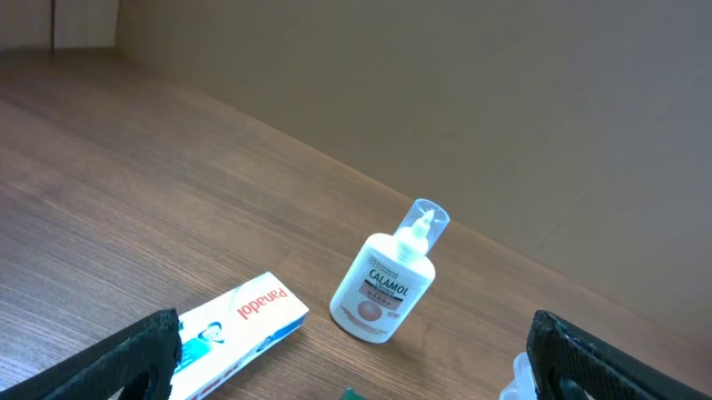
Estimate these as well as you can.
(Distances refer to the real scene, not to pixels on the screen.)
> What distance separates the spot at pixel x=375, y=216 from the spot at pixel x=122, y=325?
0.345 metres.
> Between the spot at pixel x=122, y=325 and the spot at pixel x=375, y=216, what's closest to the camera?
The spot at pixel x=122, y=325.
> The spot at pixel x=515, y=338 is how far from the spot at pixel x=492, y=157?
0.278 metres.
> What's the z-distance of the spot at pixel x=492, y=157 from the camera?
0.574 metres.
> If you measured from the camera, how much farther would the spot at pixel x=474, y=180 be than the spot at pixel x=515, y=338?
0.174 metres.
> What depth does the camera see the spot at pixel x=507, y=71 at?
0.517 metres.
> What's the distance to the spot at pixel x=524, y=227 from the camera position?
0.613 metres.
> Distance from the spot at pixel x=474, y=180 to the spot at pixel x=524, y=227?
0.121 metres.
